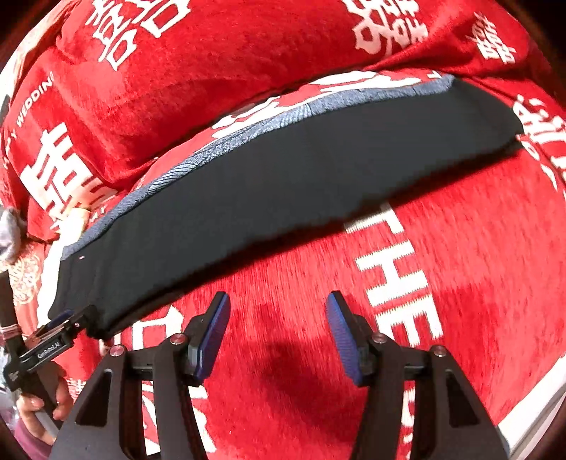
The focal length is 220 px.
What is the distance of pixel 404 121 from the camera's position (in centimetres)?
15.8

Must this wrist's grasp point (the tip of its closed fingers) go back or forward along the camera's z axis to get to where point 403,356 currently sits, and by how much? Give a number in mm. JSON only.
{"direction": "back", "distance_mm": 67}

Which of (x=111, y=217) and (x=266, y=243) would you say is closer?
(x=266, y=243)

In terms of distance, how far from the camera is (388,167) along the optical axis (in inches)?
5.51

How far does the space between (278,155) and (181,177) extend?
13.4 cm

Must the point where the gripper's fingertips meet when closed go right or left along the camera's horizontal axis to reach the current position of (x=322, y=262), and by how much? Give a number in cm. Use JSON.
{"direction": "right", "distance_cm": 2.8}

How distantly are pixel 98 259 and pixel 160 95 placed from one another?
0.30 meters

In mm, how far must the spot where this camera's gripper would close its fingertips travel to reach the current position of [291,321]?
21

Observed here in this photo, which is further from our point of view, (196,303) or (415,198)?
(196,303)

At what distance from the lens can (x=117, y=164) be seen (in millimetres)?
392

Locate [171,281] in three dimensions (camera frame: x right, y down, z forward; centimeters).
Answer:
(-9.8, 3.6, 17.8)

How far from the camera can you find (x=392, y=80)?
0.24 m

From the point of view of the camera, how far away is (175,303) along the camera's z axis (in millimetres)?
181

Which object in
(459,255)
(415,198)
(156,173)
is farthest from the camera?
(156,173)

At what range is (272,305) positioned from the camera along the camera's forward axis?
0.491ft

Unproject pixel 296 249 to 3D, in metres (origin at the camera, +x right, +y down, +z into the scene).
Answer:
(0.012, 0.006, 0.161)

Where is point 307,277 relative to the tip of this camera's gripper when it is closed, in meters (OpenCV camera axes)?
(0.018, -0.011, 0.019)

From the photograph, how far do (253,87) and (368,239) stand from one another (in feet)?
1.09

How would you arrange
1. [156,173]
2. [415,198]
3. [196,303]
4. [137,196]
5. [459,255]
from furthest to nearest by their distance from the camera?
[156,173] → [137,196] → [196,303] → [415,198] → [459,255]

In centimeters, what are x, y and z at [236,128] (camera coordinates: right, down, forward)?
(-6.8, -17.7, 30.8)

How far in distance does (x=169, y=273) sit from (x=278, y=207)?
0.12 meters

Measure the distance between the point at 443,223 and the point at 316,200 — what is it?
0.10m

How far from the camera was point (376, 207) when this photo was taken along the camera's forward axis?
0.494 feet

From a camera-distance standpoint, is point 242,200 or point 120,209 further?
point 120,209

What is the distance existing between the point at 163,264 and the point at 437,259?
22.8cm

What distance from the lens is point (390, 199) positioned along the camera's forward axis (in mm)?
149

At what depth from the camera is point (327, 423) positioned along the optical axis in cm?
10.1
